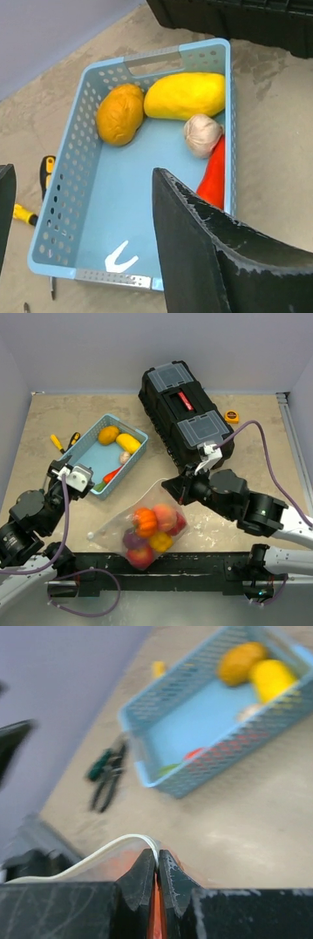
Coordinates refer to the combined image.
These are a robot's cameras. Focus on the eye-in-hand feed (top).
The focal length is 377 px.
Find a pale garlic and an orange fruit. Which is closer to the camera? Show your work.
Pale garlic: at (202, 133), depth ≈ 44.5 cm
Orange fruit: at (120, 113), depth ≈ 51.5 cm
Compare the depths: 44.5 < 51.5
Answer: pale garlic
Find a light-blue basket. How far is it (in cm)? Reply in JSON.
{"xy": [76, 187], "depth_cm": 49.0}
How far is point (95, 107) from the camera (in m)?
0.555
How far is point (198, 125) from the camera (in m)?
0.451
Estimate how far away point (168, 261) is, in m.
0.110
